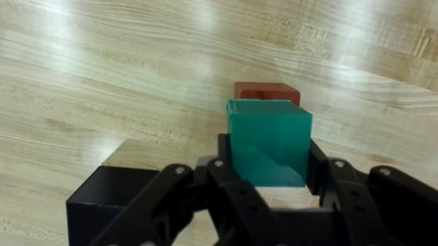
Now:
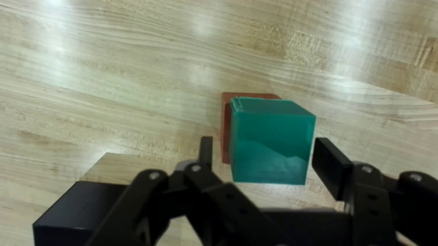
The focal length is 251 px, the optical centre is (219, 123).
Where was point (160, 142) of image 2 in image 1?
[177, 129]
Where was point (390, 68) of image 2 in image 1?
[391, 58]
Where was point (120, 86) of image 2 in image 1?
[140, 76]
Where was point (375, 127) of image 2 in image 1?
[377, 114]
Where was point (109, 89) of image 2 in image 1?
[130, 79]
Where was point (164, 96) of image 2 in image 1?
[181, 86]
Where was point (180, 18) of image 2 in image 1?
[197, 13]
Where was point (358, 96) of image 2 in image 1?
[361, 84]
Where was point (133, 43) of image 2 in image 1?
[153, 37]
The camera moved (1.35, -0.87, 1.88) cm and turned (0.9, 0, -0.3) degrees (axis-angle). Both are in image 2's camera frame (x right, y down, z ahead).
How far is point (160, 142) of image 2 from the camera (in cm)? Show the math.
In image 1: (177, 129)
Lens distortion: small
With the camera's turn undone = (177, 129) rotated by (-0.9, 0, 0.3) degrees = (177, 133)
Parallax in x = 177 - 160 = 17 px
Pixels from centre = 177 - 219 = -42 px
Depth = (focal length · move right - pixels from centre · move ahead) / parallax = (251 · 1.35 - (-42) · 1.88) / 17 = (338.85 - (-78.96)) / 17 = 417.81 / 17 = 24.6 cm
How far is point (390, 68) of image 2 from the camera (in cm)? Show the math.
In image 1: (391, 58)
Lens distortion: small
With the camera's turn undone = (391, 58) rotated by (-0.9, 0, 0.3) degrees = (391, 63)
Parallax in y = 63 - 68 = -5 px, too small to triangulate
Depth ≈ 22.7 cm
